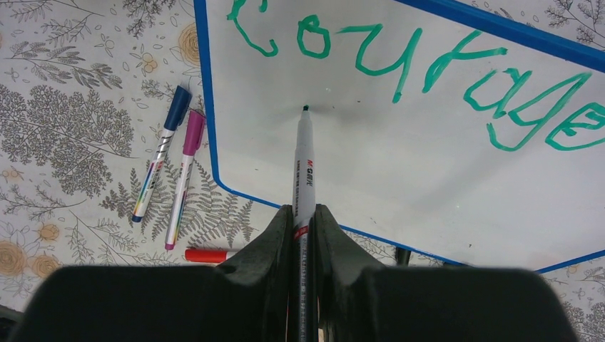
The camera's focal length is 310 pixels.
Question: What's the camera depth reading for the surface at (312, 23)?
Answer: 135 mm

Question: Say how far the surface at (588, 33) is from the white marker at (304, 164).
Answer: 321 mm

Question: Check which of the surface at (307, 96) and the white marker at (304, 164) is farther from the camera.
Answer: The surface at (307, 96)

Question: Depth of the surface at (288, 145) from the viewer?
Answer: 210 mm

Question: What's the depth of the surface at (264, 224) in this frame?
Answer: 314 mm

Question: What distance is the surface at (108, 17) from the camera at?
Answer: 284 mm

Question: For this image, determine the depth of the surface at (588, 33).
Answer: 282 mm

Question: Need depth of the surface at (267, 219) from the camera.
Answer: 313 mm

